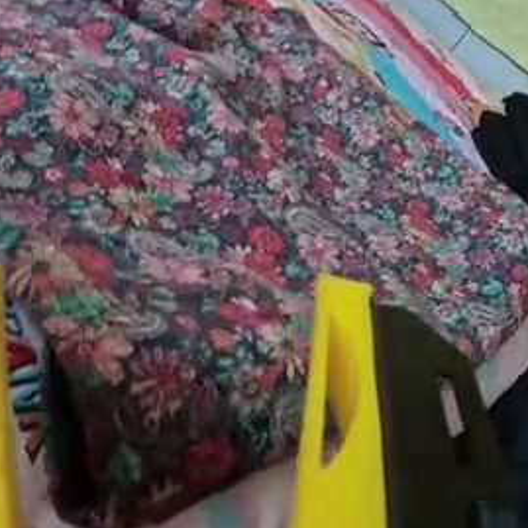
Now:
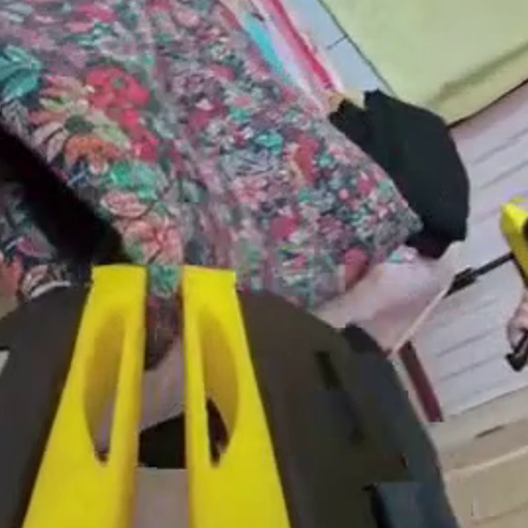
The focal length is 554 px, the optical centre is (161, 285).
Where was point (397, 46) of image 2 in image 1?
[524, 26]
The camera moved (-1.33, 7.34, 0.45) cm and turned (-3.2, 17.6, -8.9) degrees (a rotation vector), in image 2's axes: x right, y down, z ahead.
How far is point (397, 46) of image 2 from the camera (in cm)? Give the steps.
Same point in image 1: (524, 26)
Lens distortion: too large to triangulate
Estimated depth: about 227.9 cm
